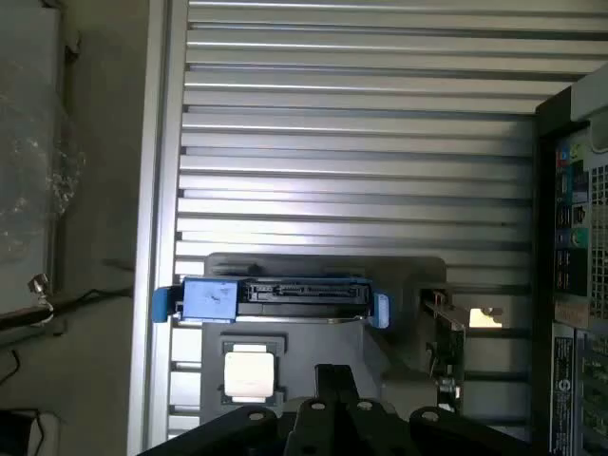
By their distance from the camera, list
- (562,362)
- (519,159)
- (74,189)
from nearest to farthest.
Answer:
1. (562,362)
2. (519,159)
3. (74,189)

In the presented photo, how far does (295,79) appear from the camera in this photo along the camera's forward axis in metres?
0.352

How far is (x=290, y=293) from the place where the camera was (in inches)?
7.39

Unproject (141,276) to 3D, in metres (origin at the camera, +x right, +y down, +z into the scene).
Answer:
(-0.150, 0.041, 0.345)

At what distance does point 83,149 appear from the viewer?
1.217 m

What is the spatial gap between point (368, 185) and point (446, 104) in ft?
0.348

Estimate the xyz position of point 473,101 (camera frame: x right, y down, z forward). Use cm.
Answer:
(16.0, -12.3, 34.8)

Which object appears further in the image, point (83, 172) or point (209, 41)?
point (83, 172)

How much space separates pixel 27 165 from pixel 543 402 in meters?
1.278

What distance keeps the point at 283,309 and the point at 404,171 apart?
0.214 m

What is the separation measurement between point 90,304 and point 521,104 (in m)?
1.277

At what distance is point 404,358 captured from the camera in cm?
33.3

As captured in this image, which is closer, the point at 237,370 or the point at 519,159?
the point at 237,370

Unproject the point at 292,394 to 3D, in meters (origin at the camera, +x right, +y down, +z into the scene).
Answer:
(-0.010, 0.144, 0.332)

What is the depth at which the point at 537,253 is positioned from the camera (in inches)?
12.73

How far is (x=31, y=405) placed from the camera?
1191 millimetres

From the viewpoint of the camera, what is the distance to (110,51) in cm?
123.6

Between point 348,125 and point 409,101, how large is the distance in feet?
0.205

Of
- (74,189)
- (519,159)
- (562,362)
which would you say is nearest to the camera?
(562,362)

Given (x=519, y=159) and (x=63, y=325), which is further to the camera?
(x=63, y=325)

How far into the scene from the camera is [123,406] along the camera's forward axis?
118.2 cm

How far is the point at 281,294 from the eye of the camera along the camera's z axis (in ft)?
0.615

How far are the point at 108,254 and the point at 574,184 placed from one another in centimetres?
123.9
